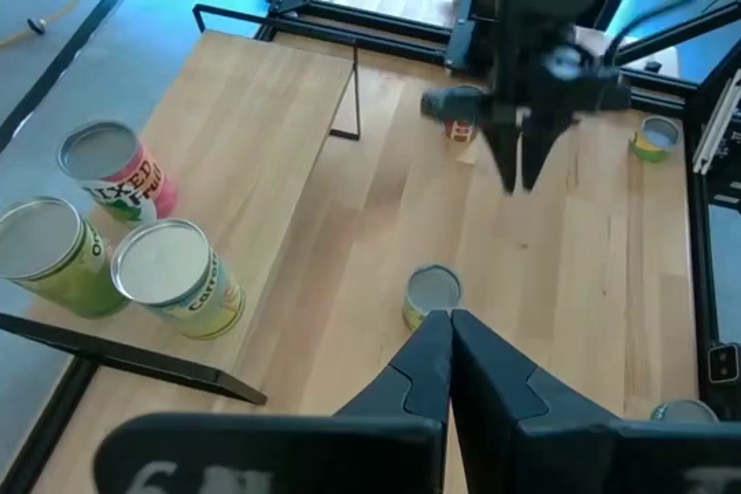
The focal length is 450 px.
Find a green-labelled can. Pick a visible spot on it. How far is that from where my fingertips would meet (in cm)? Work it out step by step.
Where the fingertips would meet: pixel (445, 329), depth ≈ 11.0 cm
Green-labelled can: pixel (41, 249), depth ≈ 31.8 cm
Forward = object depth − fingertip depth = 31.8 − 11.0 = 20.8 cm
Right of the fingertips ≈ -27.3 cm
Down from the fingertips ≈ -2.1 cm
Distance = √(forward² + right² + down²) = √(20.8² + (-27.3)² + (-2.1)²) = 34.4 cm
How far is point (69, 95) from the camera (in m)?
1.69
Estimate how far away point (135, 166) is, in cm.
38.1
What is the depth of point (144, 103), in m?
1.69
